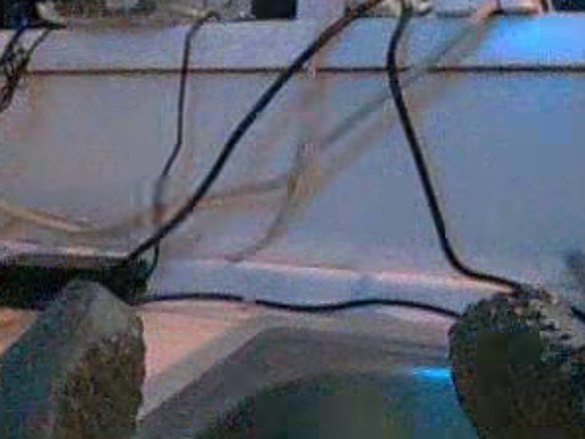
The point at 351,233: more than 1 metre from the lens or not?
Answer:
Nope
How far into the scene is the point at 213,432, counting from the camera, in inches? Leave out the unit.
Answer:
17.7
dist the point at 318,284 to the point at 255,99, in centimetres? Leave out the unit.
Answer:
16.1
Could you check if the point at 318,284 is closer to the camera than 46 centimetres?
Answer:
Nope
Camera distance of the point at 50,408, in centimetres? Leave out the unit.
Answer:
7.0
